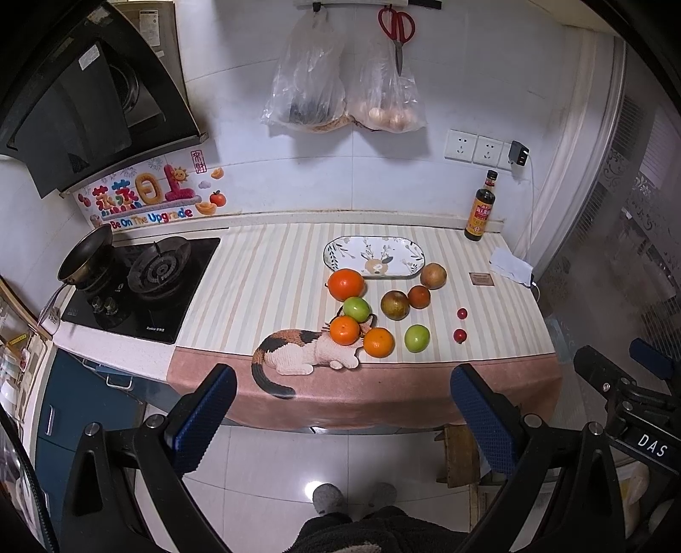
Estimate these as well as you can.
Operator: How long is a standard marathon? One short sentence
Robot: A standard marathon is about 42.2 kilometers long.
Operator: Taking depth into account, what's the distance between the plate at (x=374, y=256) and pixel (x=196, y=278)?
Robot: Around 519 millimetres.
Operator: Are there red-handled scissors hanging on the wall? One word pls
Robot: Yes
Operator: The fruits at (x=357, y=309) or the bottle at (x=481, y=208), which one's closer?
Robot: I'd say the fruits.
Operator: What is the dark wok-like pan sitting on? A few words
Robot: The black gas stove
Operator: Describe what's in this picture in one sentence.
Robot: A kitchen counter with a striped cover holds assorted fruit, a patterned plate and a dark bottle, with a gas stove on the left and black gripper jaws in the foreground.
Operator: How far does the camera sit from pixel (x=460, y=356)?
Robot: About 526 millimetres.
